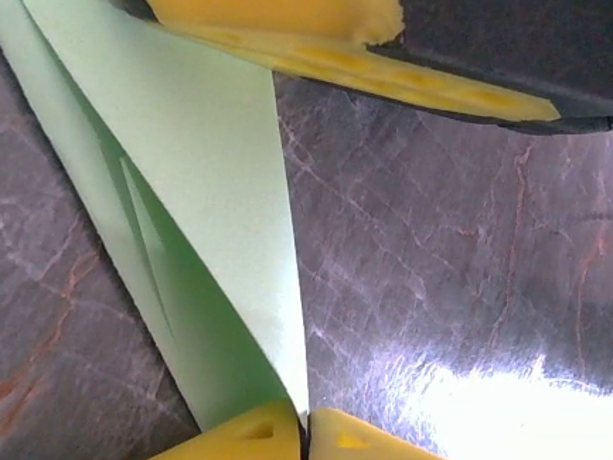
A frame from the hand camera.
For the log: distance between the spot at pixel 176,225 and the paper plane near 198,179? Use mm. about 8 millimeters
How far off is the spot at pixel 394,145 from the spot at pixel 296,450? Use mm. about 76 millimeters
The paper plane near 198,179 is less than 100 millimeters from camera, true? yep
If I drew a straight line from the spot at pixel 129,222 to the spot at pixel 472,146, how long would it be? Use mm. about 108 millimeters
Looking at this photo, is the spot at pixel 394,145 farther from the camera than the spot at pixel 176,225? yep
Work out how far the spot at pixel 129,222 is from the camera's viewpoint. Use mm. about 78 millimeters
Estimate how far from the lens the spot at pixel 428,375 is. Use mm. about 135 millimeters
